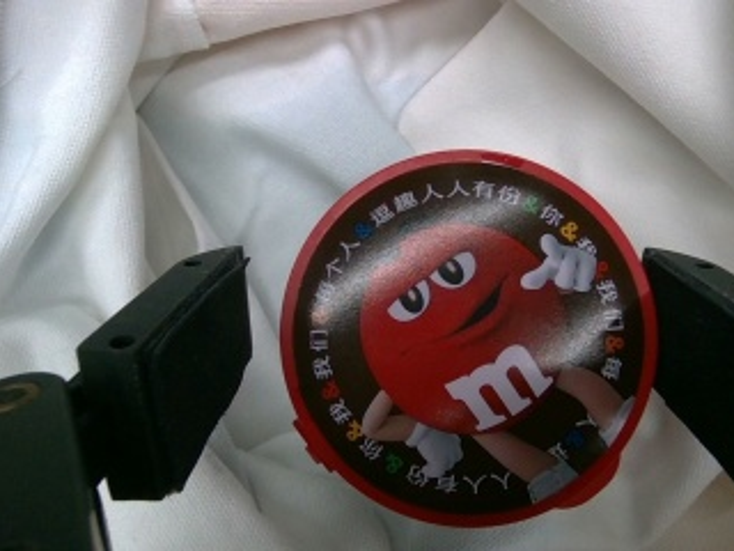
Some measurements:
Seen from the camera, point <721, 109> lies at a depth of 12.1 cm.
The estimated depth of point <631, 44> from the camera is 12.5 cm.
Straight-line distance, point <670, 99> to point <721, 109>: 1.2 cm.
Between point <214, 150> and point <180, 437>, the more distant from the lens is point <214, 150>.
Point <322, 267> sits 7.7 cm from the camera.
